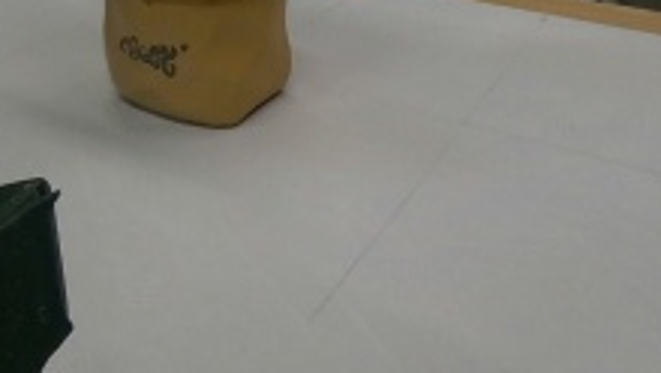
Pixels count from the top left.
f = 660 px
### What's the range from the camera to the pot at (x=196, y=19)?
0.258 m

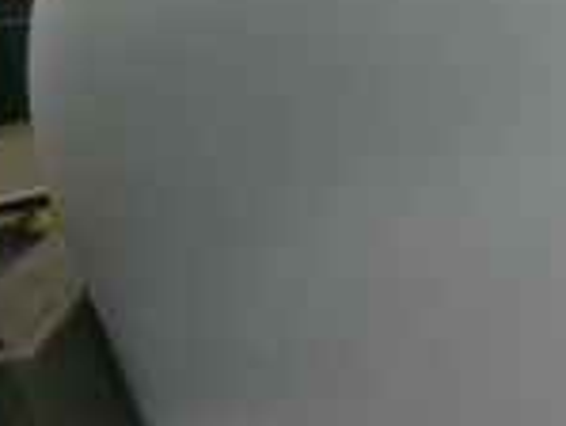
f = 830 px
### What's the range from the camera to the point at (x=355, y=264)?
0.063 m

